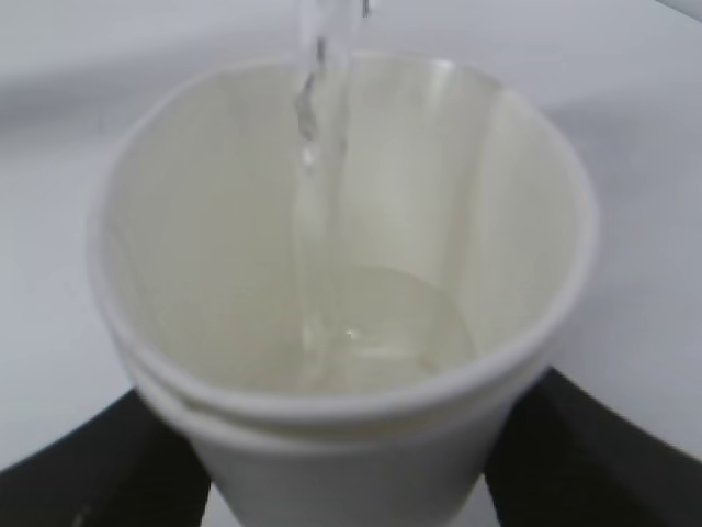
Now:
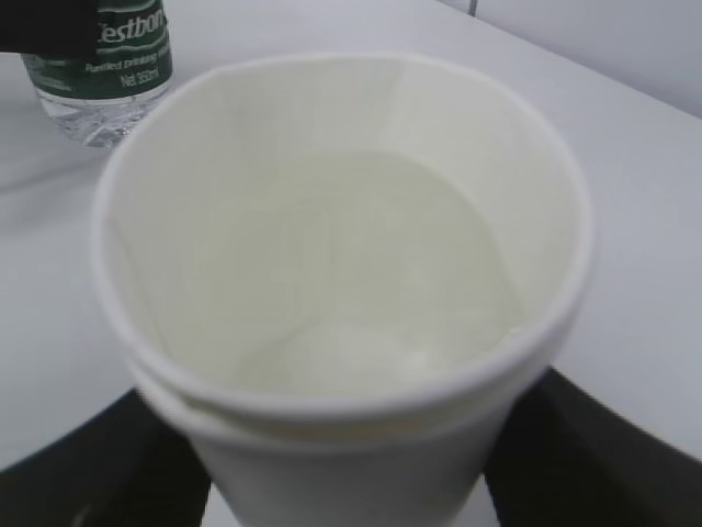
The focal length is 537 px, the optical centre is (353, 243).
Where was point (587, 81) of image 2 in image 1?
out of view
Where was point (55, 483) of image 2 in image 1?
on the gripper
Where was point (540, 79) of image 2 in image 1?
out of view
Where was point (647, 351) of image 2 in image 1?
out of view
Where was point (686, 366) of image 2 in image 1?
out of view
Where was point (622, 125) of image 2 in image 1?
out of view
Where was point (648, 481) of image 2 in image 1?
on the gripper
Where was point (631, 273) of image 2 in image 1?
out of view
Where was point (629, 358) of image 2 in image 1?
out of view
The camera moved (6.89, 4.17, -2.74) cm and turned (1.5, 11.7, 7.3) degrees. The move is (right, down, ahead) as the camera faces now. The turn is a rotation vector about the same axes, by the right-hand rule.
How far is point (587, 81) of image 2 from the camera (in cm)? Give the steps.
Same point in image 1: out of view, so can't triangulate
Estimated depth ≈ 39.1 cm
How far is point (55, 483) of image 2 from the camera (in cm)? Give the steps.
Same point in image 1: it moves with the camera, so can't triangulate
Estimated depth ≈ 6.6 cm
